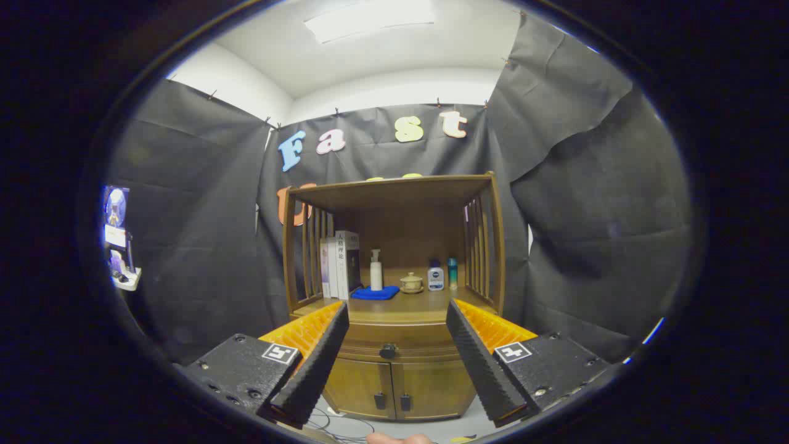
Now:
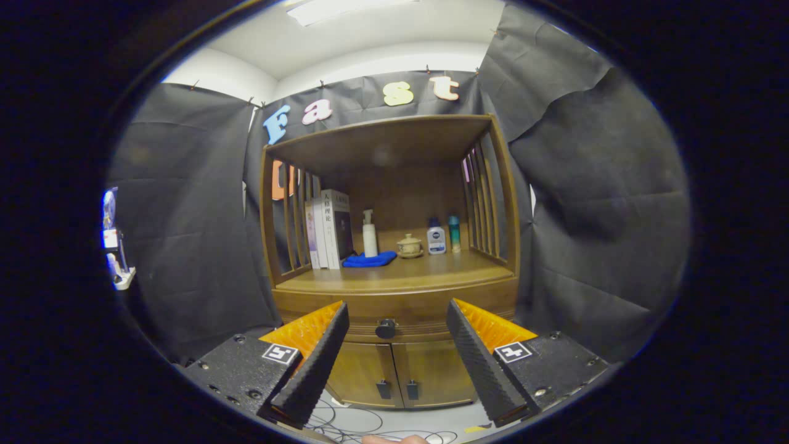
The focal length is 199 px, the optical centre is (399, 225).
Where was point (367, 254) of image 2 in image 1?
[373, 288]
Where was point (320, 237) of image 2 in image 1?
[333, 271]
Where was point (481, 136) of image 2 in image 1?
[480, 191]
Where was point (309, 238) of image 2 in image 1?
[322, 271]
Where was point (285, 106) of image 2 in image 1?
[300, 131]
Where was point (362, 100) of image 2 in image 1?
[374, 134]
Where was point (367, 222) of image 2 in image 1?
[375, 260]
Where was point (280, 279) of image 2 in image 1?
[296, 306]
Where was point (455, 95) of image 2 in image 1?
[462, 132]
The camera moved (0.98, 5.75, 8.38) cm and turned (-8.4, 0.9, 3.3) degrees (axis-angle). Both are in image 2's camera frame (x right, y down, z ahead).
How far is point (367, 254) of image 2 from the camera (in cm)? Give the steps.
In image 1: (373, 288)
Lens distortion: too large to triangulate
Depth by eye: about 65.7 cm
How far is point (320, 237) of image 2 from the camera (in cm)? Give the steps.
In image 1: (333, 271)
Lens distortion: too large to triangulate
Depth by eye: about 55.7 cm
